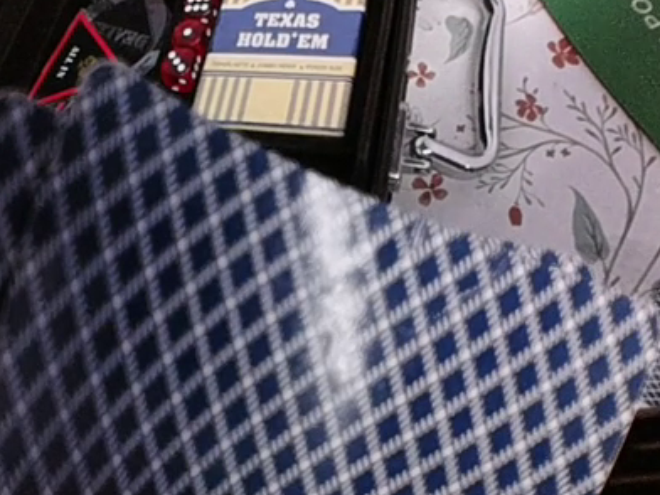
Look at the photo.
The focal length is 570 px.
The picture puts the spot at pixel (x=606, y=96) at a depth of 23 centimeters.
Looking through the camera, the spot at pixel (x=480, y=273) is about 5 centimeters away.
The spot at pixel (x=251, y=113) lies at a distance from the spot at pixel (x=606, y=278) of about 15 centimeters.
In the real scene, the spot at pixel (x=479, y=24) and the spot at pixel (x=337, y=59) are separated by 8 centimeters, point to point.
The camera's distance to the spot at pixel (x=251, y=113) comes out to 22 centimeters.
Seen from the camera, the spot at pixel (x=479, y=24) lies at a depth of 25 centimeters.
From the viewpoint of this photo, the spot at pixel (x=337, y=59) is 22 centimeters away.
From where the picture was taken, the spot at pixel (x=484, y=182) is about 22 centimeters away.
